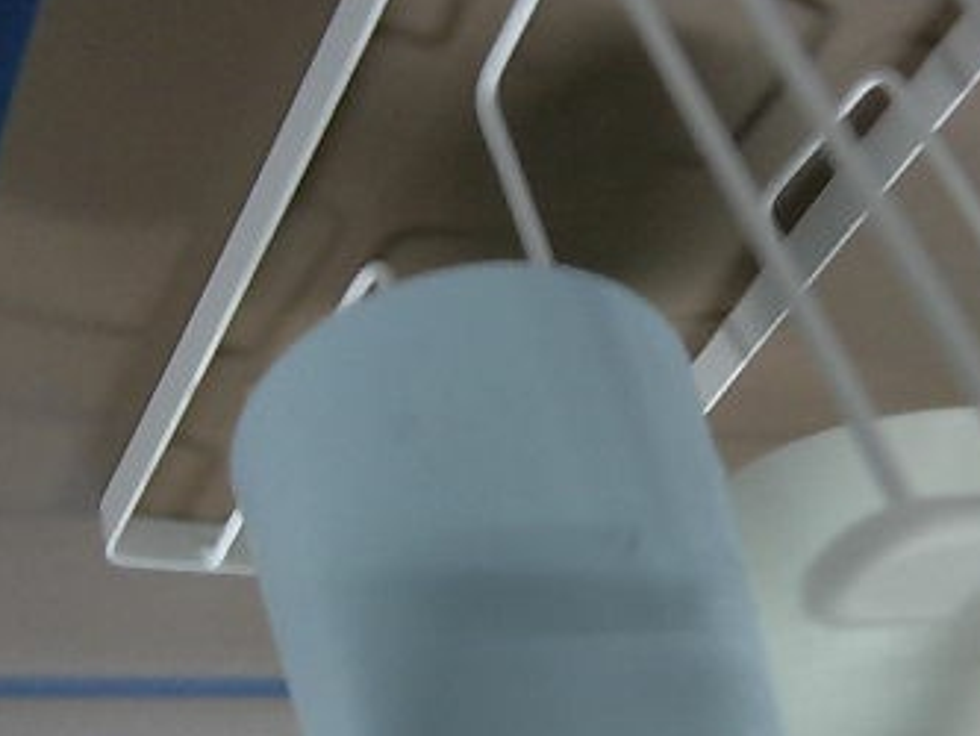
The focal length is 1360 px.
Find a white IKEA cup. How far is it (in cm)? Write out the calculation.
Position in the image: (481, 484)
Endpoints: (292, 698), (742, 569)
Span in pixels = sqrt((742 - 292)**2 + (698 - 569)**2) = 468 px
Physical span ~ 6.0 cm
Depth = focal length * physical span / span in pixels = 1360 * 6.0 / 468 = 17.4 cm
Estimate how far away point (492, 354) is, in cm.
17.9
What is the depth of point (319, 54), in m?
0.25
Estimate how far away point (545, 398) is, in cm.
17.6
